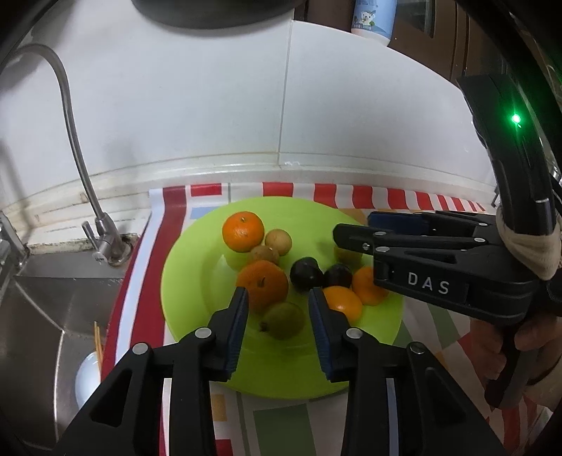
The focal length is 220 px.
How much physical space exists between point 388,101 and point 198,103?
25.6 centimetres

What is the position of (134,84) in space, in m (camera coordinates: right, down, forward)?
(-0.170, -0.181, 0.162)

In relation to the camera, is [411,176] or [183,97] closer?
[183,97]

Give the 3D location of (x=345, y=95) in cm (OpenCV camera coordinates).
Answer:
(8.7, -18.5, 22.7)

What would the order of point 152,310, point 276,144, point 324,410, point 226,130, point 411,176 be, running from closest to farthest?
point 324,410 < point 152,310 < point 226,130 < point 276,144 < point 411,176

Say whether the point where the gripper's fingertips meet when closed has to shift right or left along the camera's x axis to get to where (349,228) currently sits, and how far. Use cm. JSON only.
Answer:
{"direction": "right", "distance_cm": 5.0}

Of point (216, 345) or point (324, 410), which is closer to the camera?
point (216, 345)

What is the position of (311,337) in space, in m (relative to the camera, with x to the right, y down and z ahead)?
(0.025, 0.077, 0.154)

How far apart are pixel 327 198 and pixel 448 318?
225 mm

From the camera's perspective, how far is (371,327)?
152 mm

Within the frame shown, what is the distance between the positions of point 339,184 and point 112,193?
33.3 centimetres

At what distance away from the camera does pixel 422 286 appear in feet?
0.24

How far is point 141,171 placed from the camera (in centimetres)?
24.1

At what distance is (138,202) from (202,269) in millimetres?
165

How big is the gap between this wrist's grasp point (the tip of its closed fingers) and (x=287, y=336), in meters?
0.04

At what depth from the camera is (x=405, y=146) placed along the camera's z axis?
0.29 metres

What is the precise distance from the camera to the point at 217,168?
10.31 inches

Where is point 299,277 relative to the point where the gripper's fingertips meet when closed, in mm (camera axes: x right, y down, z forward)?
(17, -3, 43)

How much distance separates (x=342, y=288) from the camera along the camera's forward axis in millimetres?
158

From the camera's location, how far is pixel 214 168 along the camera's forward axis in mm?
261

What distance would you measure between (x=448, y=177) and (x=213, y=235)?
470 millimetres

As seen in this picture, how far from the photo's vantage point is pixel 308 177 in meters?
0.29

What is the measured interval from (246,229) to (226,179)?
0.10 meters

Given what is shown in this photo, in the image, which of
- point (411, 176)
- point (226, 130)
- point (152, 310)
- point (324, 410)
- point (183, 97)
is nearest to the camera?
point (324, 410)

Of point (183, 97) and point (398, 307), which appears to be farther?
point (183, 97)

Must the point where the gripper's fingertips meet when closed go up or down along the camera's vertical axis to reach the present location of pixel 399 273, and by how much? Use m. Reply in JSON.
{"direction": "up", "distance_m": 0.020}

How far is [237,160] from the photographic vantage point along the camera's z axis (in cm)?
26.7
